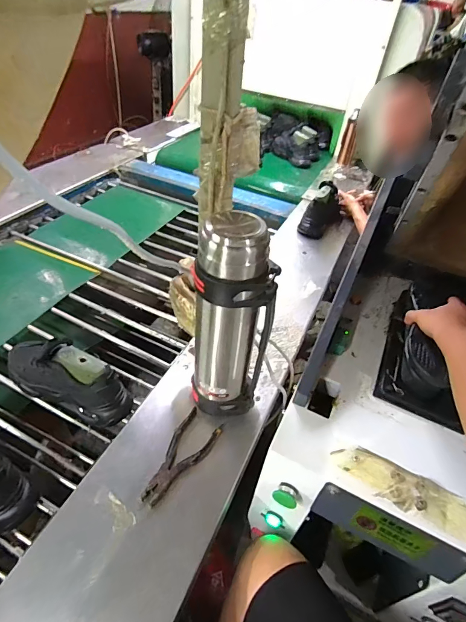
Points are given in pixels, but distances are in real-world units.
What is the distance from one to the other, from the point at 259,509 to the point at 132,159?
1529 millimetres

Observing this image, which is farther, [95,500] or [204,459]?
[204,459]

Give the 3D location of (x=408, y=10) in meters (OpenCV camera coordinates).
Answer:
(0.727, -1.245, 1.463)

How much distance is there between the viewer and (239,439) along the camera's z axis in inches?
26.78

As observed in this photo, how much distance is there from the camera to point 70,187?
1.436 metres

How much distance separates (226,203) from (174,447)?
443 millimetres

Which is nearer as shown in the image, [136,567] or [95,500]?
[136,567]

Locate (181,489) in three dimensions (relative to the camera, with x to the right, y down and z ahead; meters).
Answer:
(-0.088, 0.308, 0.609)

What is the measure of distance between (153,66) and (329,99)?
1316 mm

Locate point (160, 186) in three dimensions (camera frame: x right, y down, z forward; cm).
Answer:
(-32.4, -55.3, 157.3)

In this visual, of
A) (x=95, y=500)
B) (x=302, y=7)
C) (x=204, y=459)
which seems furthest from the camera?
(x=302, y=7)

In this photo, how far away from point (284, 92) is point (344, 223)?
101.1cm

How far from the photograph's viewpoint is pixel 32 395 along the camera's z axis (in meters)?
0.736

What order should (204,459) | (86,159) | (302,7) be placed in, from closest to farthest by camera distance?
(204,459), (86,159), (302,7)

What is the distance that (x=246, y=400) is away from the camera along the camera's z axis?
2.324ft

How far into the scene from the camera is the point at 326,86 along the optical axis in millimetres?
1802

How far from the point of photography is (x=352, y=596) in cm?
72.4

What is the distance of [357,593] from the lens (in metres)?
0.725

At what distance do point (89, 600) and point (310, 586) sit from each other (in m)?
0.319

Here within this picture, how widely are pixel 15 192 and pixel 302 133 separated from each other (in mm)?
1347

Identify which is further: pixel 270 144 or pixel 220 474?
pixel 270 144

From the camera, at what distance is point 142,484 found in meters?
0.605

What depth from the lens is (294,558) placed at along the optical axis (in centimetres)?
55.6
